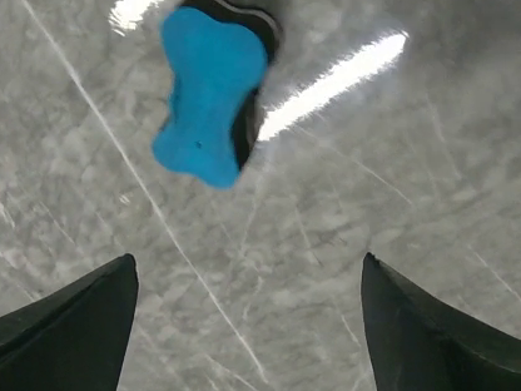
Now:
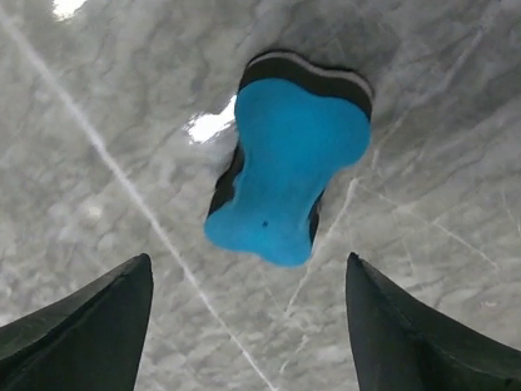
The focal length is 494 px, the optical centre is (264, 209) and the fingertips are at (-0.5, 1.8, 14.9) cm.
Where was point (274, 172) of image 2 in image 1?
[198, 93]
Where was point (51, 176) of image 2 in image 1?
[42, 109]
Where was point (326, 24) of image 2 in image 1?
out of view
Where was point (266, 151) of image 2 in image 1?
[189, 73]
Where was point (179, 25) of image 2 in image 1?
out of view
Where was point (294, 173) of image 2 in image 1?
[213, 94]
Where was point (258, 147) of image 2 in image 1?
[183, 70]
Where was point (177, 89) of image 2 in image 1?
[131, 28]
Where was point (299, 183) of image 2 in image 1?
[218, 104]
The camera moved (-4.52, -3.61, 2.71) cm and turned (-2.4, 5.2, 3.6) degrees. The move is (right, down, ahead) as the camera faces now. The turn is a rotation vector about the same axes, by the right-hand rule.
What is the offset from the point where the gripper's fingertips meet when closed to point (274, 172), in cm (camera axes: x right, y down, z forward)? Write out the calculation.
In image 1: (198, 93)
Lens distortion: small
Corrected for the turn = (198, 93) rotated by (2.4, -5.2, -3.6) degrees = (143, 75)
Disparity in x = 143 - 274 = -131 px
Pixels from centre = 143 - 264 = -121 px
Depth = (focal length · move right - pixels from centre · move ahead) / disparity = (494 · (-4.52) - (-121) · 2.71) / (-131) = (-2232.88 - (-327.91)) / (-131) = -1904.97 / (-131) = 14.5 cm
Right of the camera = (x - centre x) · depth / focal length = (274 - 264) · 14.5 / 494 = 0.3 cm
Down from the camera = (y - centre y) · depth / focal length = (172 - 209) · 14.5 / 494 = -1.1 cm
Offset = (right, down, depth) - fingertips = (0.3, -1.1, 14.5) - (-0.5, 1.8, 14.9) = (0.8, -2.9, -0.4) cm
Is that point where the fingertips would close? no
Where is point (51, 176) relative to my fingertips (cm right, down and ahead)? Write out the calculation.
In image 1: (42, 109)
Lens distortion: small
Corrected for the turn = (42, 109) rotated by (2.4, -5.2, -3.6) degrees = (-24, 98)
Disparity in y = 98 - 176 = -78 px
Pixels from centre = 98 - 209 = -111 px
Depth = (focal length · move down - pixels from centre · move ahead) / disparity = (494 · (-3.61) - (-111) · 2.71) / (-78) = (-1783.34 - (-300.81)) / (-78) = -1482.53 / (-78) = 19.0 cm
Right of the camera = (x - centre x) · depth / focal length = (51 - 264) · 19.0 / 494 = -8.2 cm
Down from the camera = (y - centre y) · depth / focal length = (176 - 209) · 19.0 / 494 = -1.3 cm
Offset = (right, down, depth) - fingertips = (-8.2, -1.3, 19.0) - (-0.5, 1.8, 14.9) = (-7.7, -3.1, 4.1) cm
Is that point where the fingertips would close? no
